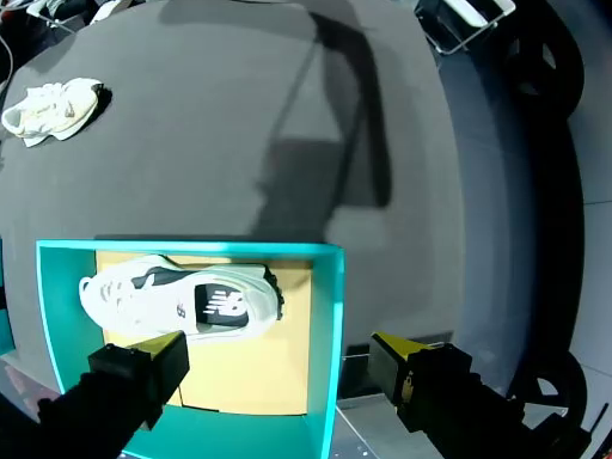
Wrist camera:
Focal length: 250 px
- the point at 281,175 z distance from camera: 0.363 meters
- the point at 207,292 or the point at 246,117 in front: the point at 207,292
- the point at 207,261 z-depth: 0.340 meters
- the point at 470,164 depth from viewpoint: 1.201 meters
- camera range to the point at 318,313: 0.299 meters
